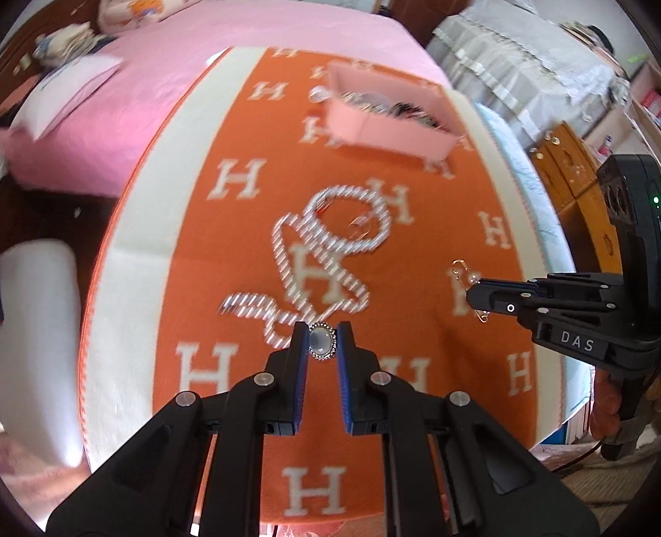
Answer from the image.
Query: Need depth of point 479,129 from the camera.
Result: 387 mm.
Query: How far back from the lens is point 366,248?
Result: 217 mm.
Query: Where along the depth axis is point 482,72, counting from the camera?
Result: 1045 mm.
